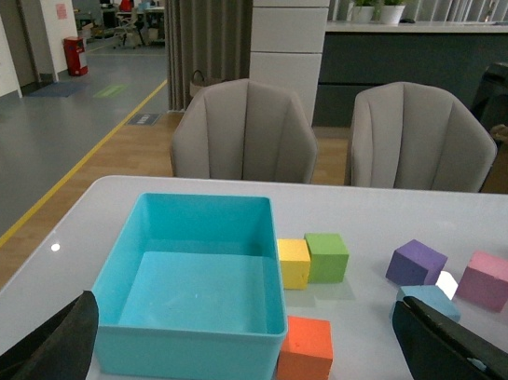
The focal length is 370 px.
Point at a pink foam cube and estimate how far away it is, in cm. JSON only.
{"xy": [484, 281], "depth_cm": 56.0}
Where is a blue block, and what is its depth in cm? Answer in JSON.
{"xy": [432, 295], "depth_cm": 50.5}
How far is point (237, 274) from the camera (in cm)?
63.7
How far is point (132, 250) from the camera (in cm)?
61.9
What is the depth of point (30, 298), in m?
0.597
